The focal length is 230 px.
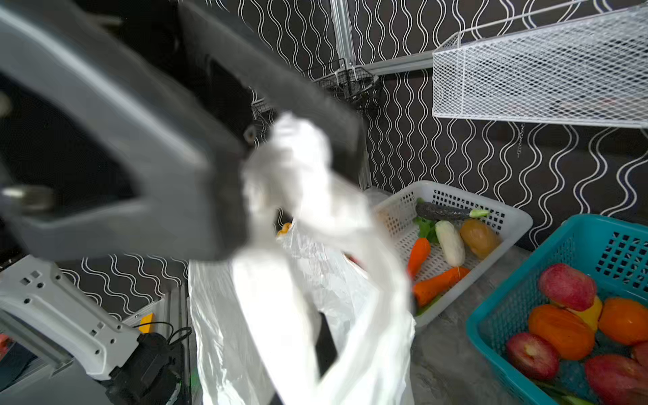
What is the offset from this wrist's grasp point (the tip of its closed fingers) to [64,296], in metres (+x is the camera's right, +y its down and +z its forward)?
(-0.342, 0.079, 0.218)

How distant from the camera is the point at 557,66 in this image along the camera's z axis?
27.5cm

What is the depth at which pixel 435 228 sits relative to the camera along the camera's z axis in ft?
1.837

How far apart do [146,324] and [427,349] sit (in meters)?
0.660

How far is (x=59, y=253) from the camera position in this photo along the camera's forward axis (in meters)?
0.055

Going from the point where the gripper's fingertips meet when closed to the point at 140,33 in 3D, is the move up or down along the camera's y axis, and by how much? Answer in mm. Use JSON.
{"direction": "up", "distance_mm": 100}

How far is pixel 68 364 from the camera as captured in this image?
0.554 metres

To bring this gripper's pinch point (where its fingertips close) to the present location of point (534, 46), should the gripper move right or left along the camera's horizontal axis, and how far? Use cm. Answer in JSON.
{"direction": "right", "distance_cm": 28.2}

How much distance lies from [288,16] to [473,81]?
1.672 feet

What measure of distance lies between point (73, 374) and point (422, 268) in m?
0.848

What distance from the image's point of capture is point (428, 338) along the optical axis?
39.9 cm

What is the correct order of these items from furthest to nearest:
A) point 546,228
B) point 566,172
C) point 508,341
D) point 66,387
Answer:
point 66,387
point 546,228
point 566,172
point 508,341

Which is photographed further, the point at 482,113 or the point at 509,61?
the point at 482,113

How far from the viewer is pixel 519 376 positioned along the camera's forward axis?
0.823ft

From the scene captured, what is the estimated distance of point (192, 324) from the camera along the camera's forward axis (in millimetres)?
87

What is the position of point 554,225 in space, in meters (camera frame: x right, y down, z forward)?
(0.493, 0.055, 0.458)

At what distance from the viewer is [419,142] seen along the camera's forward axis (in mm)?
662

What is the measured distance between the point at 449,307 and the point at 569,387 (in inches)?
6.25

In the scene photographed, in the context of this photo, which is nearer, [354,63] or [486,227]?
[486,227]

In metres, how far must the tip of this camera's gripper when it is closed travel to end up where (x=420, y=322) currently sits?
0.309

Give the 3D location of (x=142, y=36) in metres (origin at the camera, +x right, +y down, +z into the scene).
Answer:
(-0.055, -0.049, 0.074)

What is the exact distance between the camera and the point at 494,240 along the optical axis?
0.462 metres

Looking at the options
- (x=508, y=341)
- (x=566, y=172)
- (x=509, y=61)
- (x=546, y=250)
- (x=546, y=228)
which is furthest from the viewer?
(x=546, y=228)

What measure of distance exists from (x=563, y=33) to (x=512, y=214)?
0.309 metres

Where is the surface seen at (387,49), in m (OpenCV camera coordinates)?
(0.209, -0.379, 0.622)

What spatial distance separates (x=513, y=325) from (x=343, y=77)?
27.49 inches

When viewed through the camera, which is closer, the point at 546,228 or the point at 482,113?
the point at 482,113
